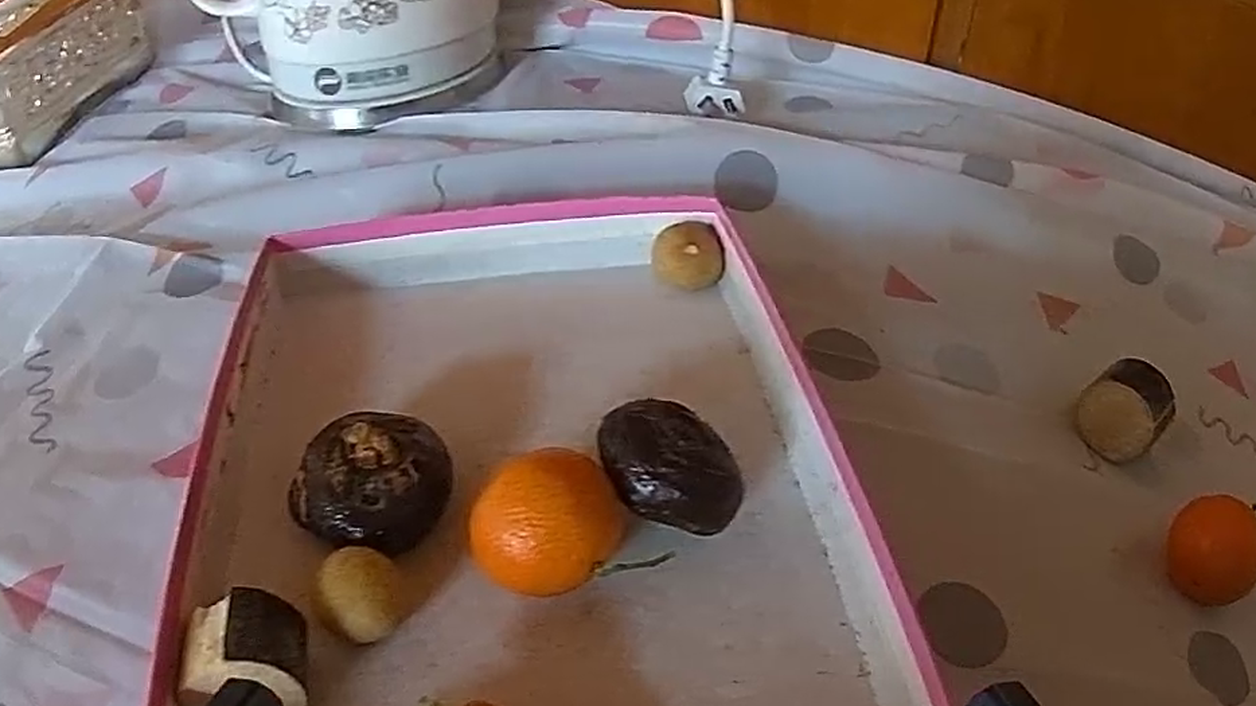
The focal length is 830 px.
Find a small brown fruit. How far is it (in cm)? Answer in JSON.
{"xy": [359, 592], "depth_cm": 20.2}
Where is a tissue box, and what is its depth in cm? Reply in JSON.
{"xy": [31, 66], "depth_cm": 41.5}
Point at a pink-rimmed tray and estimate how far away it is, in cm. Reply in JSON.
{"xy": [815, 435], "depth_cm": 24.5}
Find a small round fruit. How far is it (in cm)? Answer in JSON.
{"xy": [691, 253], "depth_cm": 31.2}
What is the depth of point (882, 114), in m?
0.459
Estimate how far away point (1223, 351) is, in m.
0.344
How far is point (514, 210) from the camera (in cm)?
31.7
